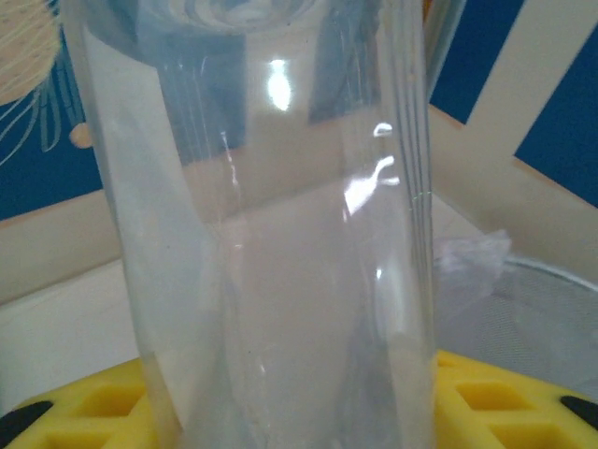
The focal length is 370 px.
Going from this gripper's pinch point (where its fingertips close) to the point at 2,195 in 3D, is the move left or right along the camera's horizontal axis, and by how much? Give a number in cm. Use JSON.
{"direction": "left", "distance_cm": 36.7}

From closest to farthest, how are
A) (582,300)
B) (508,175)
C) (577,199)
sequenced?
1. (582,300)
2. (577,199)
3. (508,175)

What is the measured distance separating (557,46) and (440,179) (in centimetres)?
32.6

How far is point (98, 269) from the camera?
0.583 m

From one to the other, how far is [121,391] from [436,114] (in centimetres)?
82.0

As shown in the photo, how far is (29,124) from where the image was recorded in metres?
0.417

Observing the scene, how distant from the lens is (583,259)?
24.91 inches

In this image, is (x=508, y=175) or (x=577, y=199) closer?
(x=577, y=199)

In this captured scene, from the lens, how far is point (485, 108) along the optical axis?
0.684 metres

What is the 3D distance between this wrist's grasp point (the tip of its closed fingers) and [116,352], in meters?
0.492

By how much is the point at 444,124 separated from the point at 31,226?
752mm

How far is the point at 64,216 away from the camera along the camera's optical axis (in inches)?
20.24

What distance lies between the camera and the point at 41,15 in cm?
36.3

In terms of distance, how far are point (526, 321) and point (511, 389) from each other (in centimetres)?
28.3

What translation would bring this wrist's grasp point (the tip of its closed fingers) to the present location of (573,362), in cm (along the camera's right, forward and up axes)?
(21.5, 19.4, -7.5)

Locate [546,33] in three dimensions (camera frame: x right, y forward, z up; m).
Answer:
(0.384, 0.566, 0.297)

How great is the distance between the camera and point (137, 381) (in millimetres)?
68

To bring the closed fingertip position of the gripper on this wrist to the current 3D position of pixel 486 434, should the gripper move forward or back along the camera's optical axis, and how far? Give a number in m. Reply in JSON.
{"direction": "back", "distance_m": 0.040}

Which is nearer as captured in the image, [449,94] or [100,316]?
[100,316]

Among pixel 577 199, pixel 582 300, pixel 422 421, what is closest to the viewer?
pixel 422 421

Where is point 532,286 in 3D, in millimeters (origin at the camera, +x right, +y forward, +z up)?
(187, 293, -51)

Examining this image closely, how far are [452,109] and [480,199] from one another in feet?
0.632

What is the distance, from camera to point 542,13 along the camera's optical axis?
1.840 ft

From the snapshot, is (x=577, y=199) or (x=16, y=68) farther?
(x=577, y=199)

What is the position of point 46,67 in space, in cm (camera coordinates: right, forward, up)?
(-27.3, 39.1, 16.8)

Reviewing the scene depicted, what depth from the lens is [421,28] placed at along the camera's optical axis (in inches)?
26.97

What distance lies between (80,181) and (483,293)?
501mm
